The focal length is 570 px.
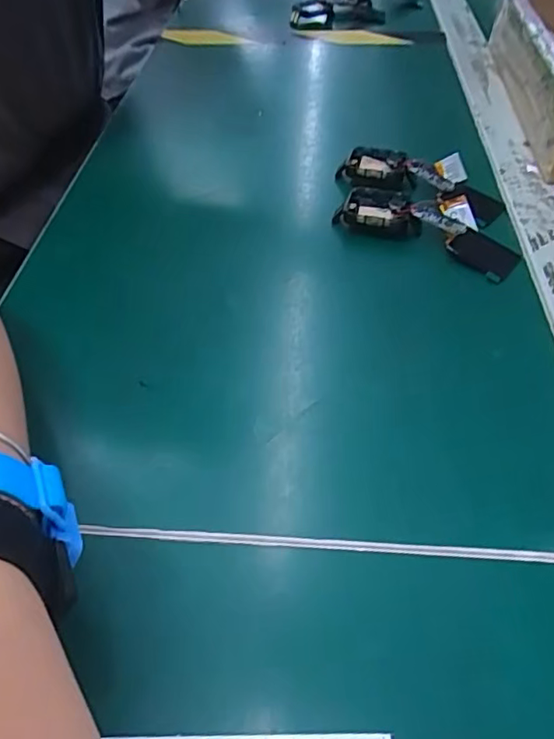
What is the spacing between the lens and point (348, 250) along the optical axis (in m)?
0.375

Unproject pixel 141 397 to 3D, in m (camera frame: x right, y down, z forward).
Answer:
(-0.120, 0.025, 0.501)

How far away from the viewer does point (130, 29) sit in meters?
1.061

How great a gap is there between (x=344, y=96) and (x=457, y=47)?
16.9 centimetres

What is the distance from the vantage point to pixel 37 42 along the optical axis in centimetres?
42.9

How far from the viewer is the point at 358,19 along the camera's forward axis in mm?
645

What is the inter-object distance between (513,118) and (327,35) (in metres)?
0.250

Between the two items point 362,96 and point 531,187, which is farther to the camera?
point 362,96

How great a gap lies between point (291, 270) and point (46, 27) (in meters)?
0.256

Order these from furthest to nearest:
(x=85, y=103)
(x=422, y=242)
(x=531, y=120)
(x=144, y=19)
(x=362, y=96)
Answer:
(x=144, y=19) → (x=362, y=96) → (x=85, y=103) → (x=531, y=120) → (x=422, y=242)

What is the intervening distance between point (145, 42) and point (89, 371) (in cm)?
84.5

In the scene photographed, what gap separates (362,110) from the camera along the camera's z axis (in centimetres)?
73.4

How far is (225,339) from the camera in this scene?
1.580ft

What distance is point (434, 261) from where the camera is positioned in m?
0.345

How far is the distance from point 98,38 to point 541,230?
0.397 m

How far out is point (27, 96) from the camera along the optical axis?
482 mm

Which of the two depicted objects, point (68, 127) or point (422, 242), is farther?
point (68, 127)

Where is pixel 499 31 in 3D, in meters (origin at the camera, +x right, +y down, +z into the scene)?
(0.205, -0.312, 0.523)

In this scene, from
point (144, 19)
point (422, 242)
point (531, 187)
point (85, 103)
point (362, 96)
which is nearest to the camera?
point (422, 242)

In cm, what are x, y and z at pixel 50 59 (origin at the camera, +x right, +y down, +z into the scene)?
(-17.8, -24.4, 44.6)
